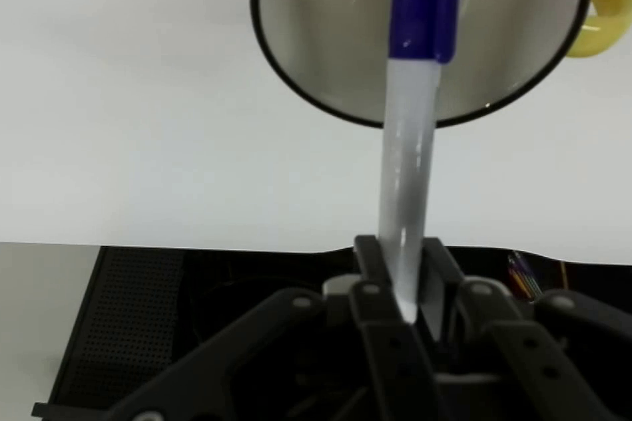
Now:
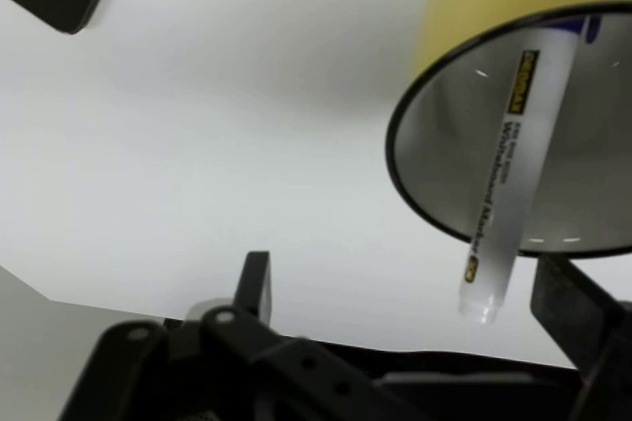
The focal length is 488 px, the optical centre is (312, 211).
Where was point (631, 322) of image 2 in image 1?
on the gripper
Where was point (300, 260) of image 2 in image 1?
[203, 152]
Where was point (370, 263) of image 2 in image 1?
[275, 146]
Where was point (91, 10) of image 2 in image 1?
out of view
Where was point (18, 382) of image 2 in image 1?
out of view
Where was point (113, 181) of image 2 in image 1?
out of view
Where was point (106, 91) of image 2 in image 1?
out of view
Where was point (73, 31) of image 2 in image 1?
out of view
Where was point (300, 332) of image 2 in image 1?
[224, 242]
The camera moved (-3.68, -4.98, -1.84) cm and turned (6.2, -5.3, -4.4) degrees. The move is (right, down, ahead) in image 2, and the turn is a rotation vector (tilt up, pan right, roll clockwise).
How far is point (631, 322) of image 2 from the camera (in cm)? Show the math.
Same point in image 1: it moves with the camera, so can't triangulate
Estimated depth ≈ 11.3 cm
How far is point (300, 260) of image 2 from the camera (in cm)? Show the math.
Same point in image 1: (203, 152)
Lens distortion: small
Without the rotation = (203, 152) rotated by (-6.2, 5.3, 4.4) degrees = (253, 199)
Disparity in y = 199 - 260 = -61 px
Pixels from centre = 199 - 211 = -12 px
Depth = (focal length × move down - pixels from centre × move ahead) / disparity = (488 × (-4.98) - (-12) × (-1.84)) / (-61) = (-2430.24 - 22.08) / (-61) = -2452.32 / (-61) = 40.2 cm
